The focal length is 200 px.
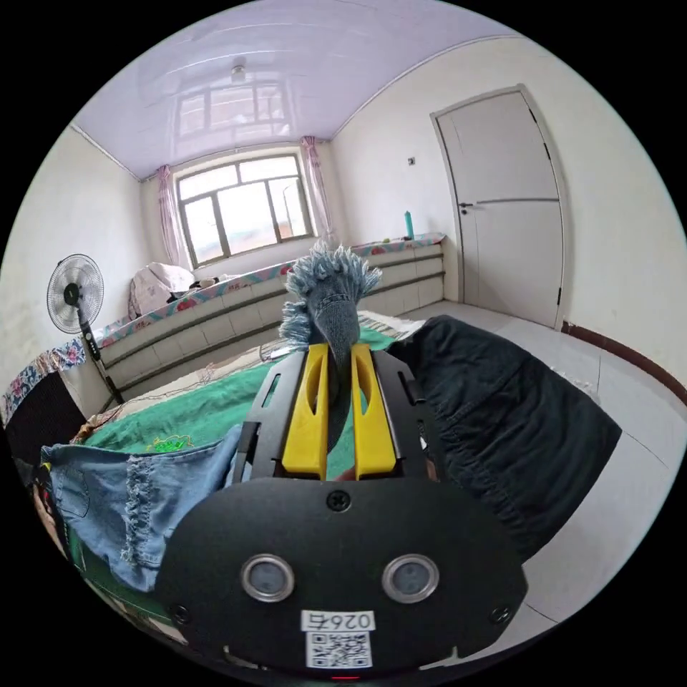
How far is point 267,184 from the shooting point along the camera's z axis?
3020mm

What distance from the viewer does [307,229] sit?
3.71m

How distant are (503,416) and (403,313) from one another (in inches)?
85.40

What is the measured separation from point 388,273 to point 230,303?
1.61 m

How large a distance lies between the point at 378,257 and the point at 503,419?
78.28 inches

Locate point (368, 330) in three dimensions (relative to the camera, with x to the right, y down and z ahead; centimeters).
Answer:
(10.4, -7.0, 85.9)

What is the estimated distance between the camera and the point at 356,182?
297.0 cm

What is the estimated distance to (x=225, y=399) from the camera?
61.1 cm

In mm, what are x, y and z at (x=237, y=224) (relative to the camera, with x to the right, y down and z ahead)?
(-2039, -2336, 3092)

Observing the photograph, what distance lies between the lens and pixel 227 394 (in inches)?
24.91

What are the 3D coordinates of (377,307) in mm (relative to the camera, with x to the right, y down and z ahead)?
(357, -434, 2148)

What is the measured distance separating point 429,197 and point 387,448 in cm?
300.4

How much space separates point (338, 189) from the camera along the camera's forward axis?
3.41 m

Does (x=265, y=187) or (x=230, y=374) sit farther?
(x=265, y=187)

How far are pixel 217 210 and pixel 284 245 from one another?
1.52 meters

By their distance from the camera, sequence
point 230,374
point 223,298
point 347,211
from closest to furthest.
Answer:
point 230,374 → point 223,298 → point 347,211

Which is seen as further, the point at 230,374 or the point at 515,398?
the point at 230,374

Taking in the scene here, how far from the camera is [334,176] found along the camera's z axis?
3.26m

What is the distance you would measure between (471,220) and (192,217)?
4.48 metres

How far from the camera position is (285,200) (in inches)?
130.31

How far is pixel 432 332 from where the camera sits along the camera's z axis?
1.798 ft

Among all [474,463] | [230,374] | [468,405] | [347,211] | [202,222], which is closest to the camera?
[474,463]
